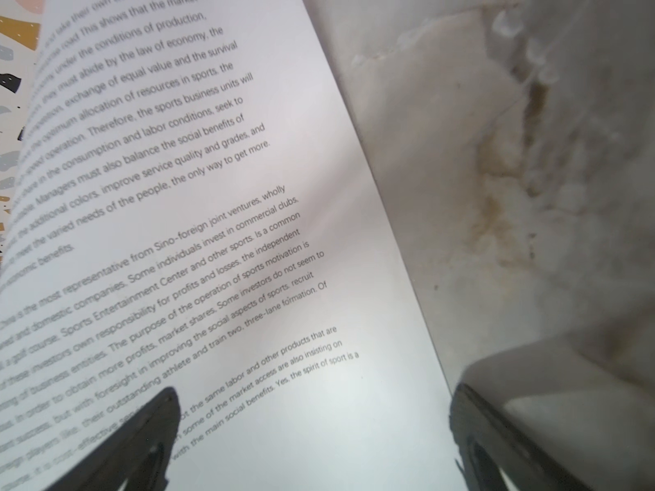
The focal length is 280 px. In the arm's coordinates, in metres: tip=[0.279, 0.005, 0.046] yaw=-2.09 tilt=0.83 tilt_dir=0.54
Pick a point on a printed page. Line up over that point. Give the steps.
Printed page: pixel (203, 266)
Spot straight below the gripper: (357, 369)
Gap right in the picture ≈ -0.061 m
Gap up in the picture ≈ 0.036 m
Picture right, in the arm's axes = (cos(yaw), sin(yaw)) = (cos(-2.09), sin(-2.09)) = (-0.496, -0.868)
Picture up, in the arm's axes = (-sin(yaw), cos(yaw)) = (0.868, -0.496)
Move = gap right × picture right + gap up × picture up = -0.061 × (-0.496, -0.868) + 0.036 × (0.868, -0.496) = (0.062, 0.035) m
Target = tip + move = (0.279, 0.005) + (0.062, 0.035) = (0.341, 0.040) m
Length of the move = √(0.062² + 0.035²) = 0.071 m
Lined up already (within 0.02 m)? 0.071 ≥ 0.02, so no
